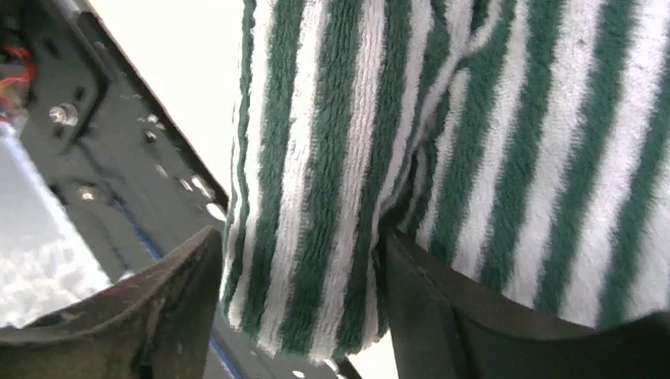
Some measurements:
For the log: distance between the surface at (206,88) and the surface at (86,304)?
15.4 centimetres
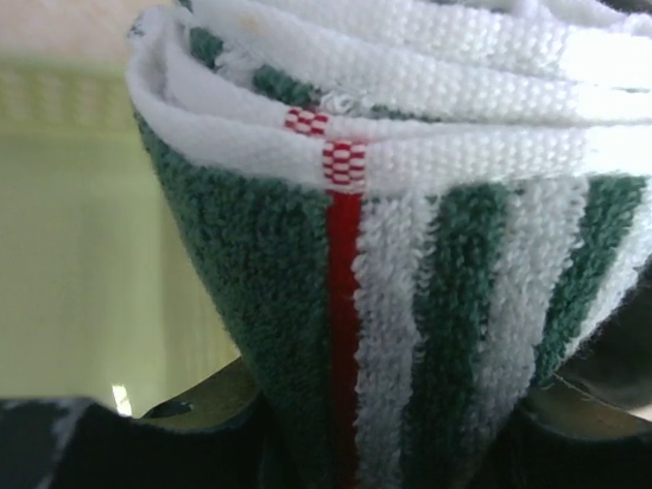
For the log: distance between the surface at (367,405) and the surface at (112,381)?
26.9 centimetres
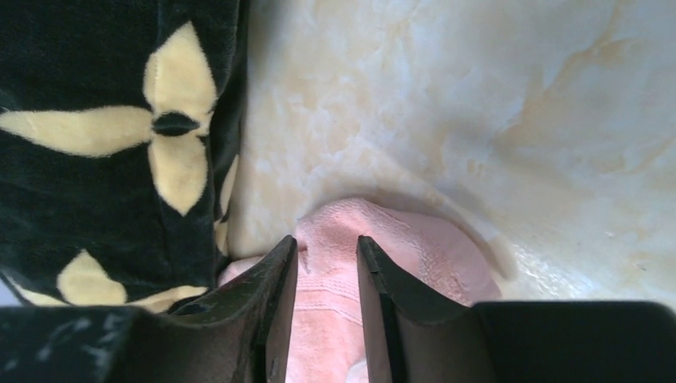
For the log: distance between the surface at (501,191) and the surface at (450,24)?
7.6 centimetres
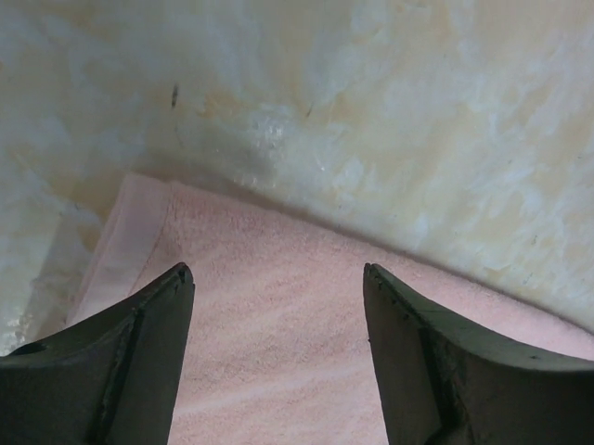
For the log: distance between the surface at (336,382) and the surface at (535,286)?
17.8 centimetres
